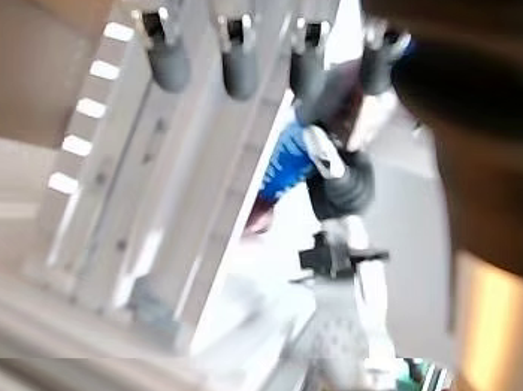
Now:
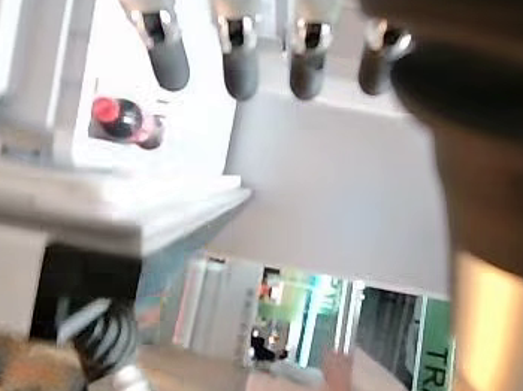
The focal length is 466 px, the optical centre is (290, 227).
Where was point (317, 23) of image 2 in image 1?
on the gripper
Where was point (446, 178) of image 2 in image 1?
on the gripper
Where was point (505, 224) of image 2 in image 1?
on the gripper
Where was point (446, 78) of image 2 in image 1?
on the gripper
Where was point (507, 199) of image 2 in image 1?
on the gripper
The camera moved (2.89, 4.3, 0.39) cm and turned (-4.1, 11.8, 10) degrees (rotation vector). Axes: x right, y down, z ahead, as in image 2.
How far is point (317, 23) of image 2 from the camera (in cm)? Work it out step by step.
Same point in image 1: it moves with the camera, so can't triangulate
Depth by eye ~ 16.0 cm
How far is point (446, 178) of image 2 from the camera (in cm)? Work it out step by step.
Same point in image 1: it moves with the camera, so can't triangulate
Depth by eye ~ 7.3 cm
